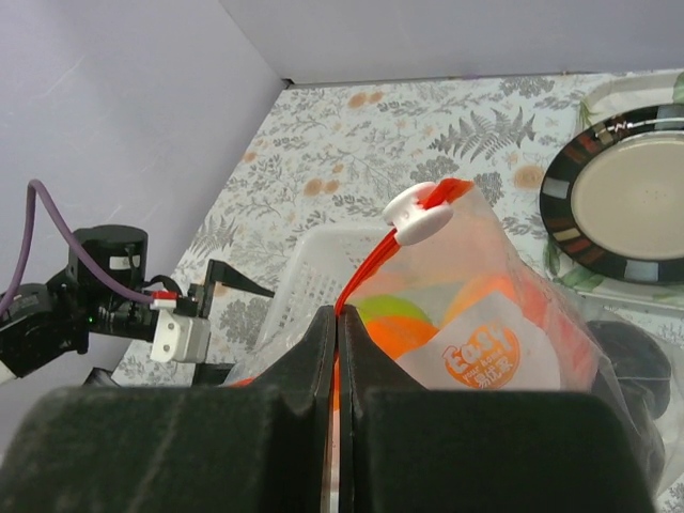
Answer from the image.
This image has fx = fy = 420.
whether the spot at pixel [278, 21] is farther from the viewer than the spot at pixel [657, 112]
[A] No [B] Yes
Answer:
B
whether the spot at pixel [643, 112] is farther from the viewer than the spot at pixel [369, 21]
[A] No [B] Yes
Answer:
A
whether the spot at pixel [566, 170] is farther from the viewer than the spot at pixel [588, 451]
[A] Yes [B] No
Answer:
A
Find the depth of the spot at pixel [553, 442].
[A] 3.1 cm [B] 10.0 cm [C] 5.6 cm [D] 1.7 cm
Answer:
A
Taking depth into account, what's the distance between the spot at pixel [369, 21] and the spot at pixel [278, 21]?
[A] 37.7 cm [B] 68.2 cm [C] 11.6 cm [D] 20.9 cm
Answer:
D
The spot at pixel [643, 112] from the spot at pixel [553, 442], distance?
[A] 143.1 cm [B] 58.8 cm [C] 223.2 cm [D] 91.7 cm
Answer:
B
